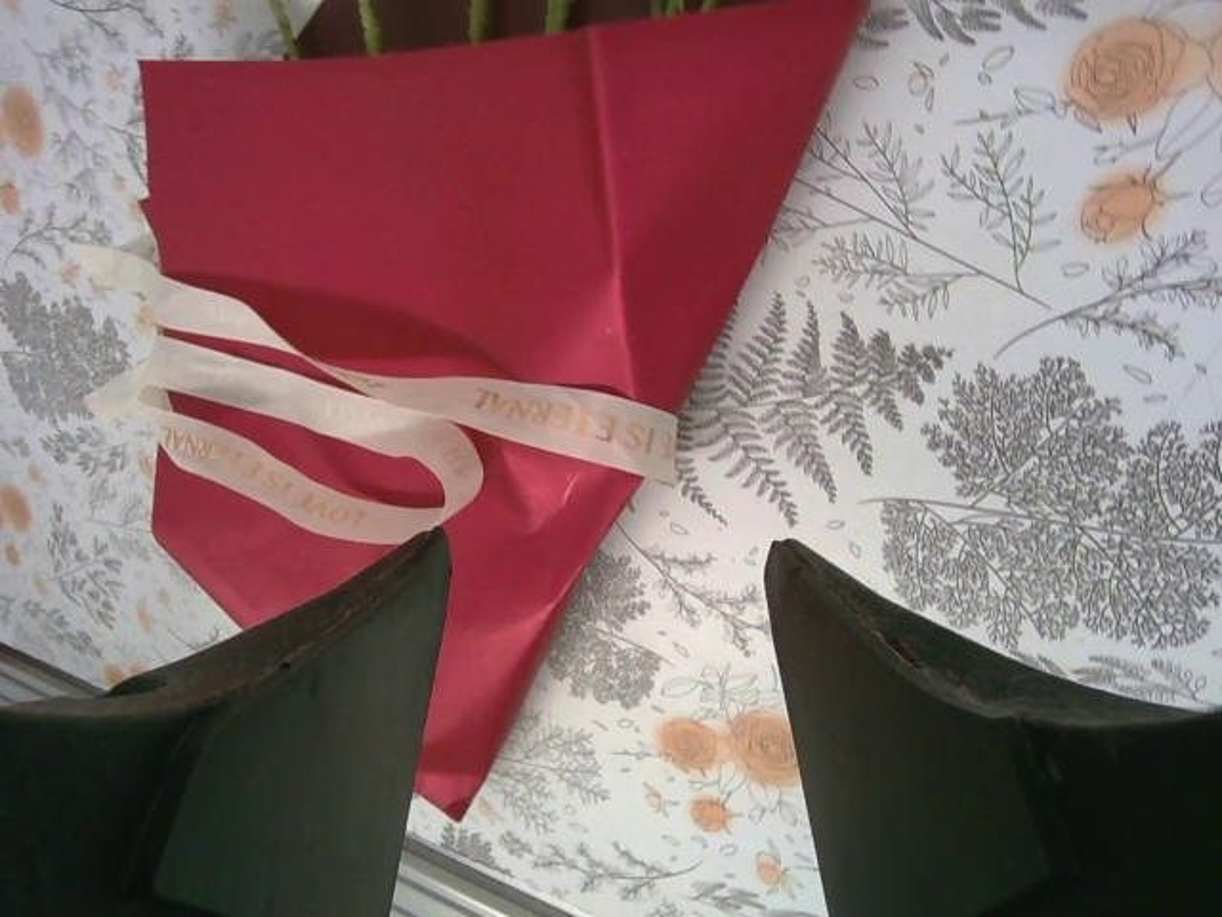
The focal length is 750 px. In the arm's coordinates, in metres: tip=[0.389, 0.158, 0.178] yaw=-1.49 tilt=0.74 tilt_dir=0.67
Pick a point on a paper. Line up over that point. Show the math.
Paper: at (478, 211)
Spot straight below the gripper: (807, 404)
Offset right in the picture ≈ -0.119 m
Offset up in the picture ≈ 0.072 m
Picture right, in the arm's axes = (cos(yaw), sin(yaw)) = (cos(-1.49), sin(-1.49)) = (0.081, -0.997)
Picture up, in the arm's axes = (-sin(yaw), cos(yaw)) = (0.997, 0.081)
Move = offset right * picture right + offset up * picture up = -0.119 * (0.081, -0.997) + 0.072 * (0.997, 0.081) = (0.062, 0.124) m
New position = tip + move = (0.389, 0.158) + (0.062, 0.124) = (0.451, 0.282) m
Distance to move = sqrt(0.062^2 + 0.124^2) = 0.139 m
Lined up to begin with (within 0.02 m)? 0.139 >= 0.02, so no
